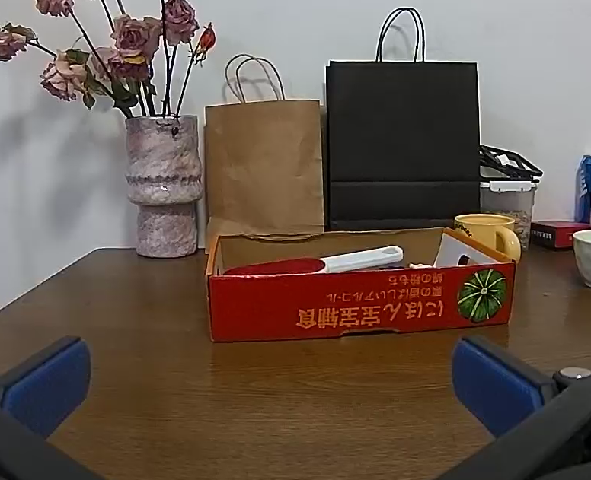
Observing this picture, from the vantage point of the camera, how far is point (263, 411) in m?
0.428

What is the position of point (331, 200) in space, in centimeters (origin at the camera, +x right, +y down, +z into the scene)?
(5.9, -6.5, 93.1)

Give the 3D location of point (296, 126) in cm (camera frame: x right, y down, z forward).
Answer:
(0.2, -19.3, 95.7)

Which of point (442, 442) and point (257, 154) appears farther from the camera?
point (257, 154)

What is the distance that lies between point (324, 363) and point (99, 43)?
2.532ft

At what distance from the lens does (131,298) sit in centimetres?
72.1

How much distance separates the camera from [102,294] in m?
0.732

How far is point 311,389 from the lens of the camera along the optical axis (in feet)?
1.522

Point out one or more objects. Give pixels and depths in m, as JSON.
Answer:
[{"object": "wooden table", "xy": [139, 378], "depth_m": 0.482}]

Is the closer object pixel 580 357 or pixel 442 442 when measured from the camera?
pixel 442 442

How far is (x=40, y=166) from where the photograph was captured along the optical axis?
104.2 cm

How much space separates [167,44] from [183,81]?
0.143 m

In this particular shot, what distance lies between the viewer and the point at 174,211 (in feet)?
3.096

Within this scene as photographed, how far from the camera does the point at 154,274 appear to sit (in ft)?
2.745

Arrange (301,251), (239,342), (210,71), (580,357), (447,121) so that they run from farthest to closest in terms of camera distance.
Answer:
(210,71)
(447,121)
(301,251)
(239,342)
(580,357)

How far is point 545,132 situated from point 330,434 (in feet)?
2.764

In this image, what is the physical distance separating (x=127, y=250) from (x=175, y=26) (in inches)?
16.29

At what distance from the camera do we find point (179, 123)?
2.988 feet
